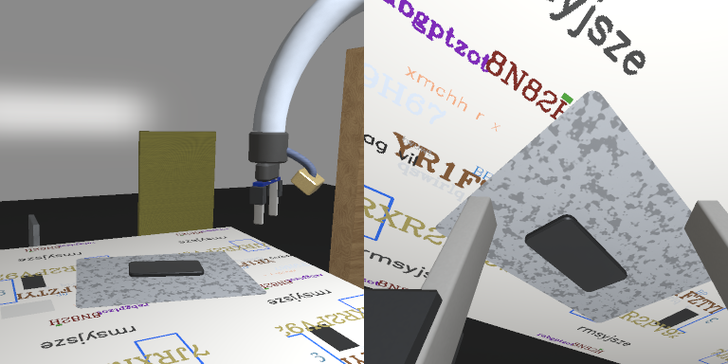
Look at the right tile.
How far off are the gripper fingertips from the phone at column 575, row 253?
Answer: 216 millimeters
